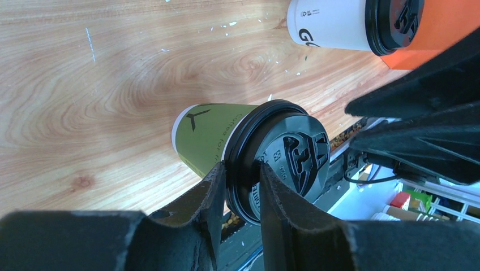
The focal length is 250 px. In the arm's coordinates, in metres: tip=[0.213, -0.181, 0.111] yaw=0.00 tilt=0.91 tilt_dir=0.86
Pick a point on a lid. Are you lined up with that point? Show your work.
Lid: pixel (287, 143)
Where the gripper would land if it went straight down: (191, 143)
Error right in the picture ≈ 0.031 m
Error up in the picture ≈ 0.011 m
Picture right, in the arm's axes = (cos(yaw), sin(yaw)) = (cos(0.00), sin(0.00)) = (1.000, 0.000)
Picture up, in the arm's axes = (-sin(yaw), cos(yaw)) = (0.000, 1.000)
Move = error right · picture right + error up · picture up = 0.031 · (1.000, 0.000) + 0.011 · (0.000, 1.000) = (0.031, 0.011) m
New position = tip + move = (0.213, -0.181) + (0.031, 0.011) = (0.244, -0.170) m
Distance to move = √(0.031² + 0.011²) = 0.033 m
Lined up (within 0.02 m)? 0.033 ≥ 0.02, so no
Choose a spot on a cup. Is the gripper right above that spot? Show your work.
Cup: pixel (372, 25)
Where the gripper would land if it went straight down: (191, 143)
Error right in the picture ≈ 0.150 m
Error up in the picture ≈ 0.099 m
Picture right, in the arm's axes = (cos(yaw), sin(yaw)) = (cos(0.00), sin(0.00)) = (1.000, 0.000)
Picture up, in the arm's axes = (-sin(yaw), cos(yaw)) = (0.000, 1.000)
Move = error right · picture right + error up · picture up = 0.150 · (1.000, 0.000) + 0.099 · (0.000, 1.000) = (0.150, 0.099) m
New position = tip + move = (0.213, -0.181) + (0.150, 0.099) = (0.363, -0.082) m
Distance to move = √(0.150² + 0.099²) = 0.180 m
Lined up (within 0.02 m)? 0.180 ≥ 0.02, so no
